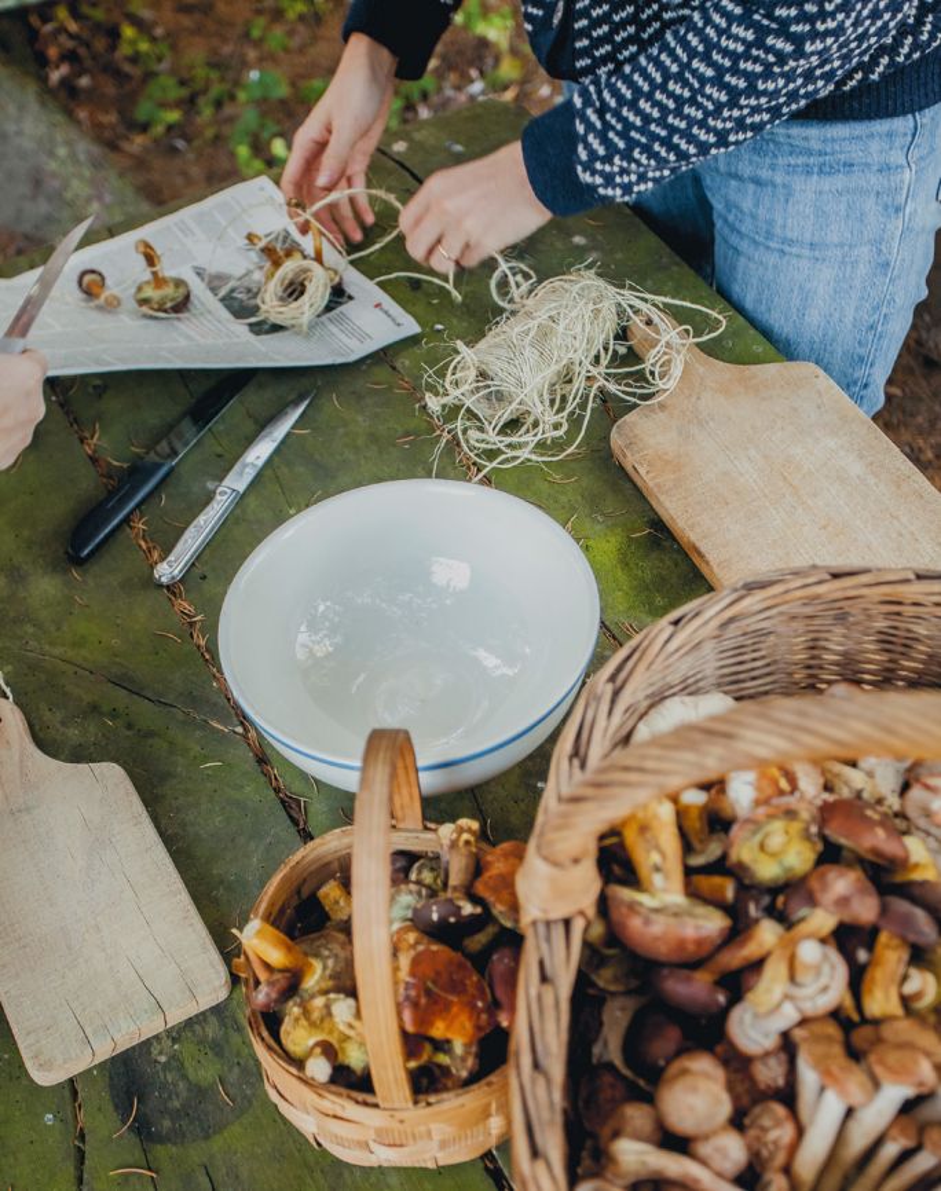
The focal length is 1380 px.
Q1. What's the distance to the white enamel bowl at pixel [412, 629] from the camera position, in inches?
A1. 36.8 inches

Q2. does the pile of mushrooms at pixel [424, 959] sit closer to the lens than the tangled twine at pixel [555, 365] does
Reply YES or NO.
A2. YES

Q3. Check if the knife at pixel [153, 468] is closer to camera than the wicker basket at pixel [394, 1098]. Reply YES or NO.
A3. NO

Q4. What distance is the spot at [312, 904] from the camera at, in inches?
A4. 30.4 inches

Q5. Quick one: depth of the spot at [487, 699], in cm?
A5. 89.3 centimetres

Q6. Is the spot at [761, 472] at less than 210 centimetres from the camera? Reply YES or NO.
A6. YES

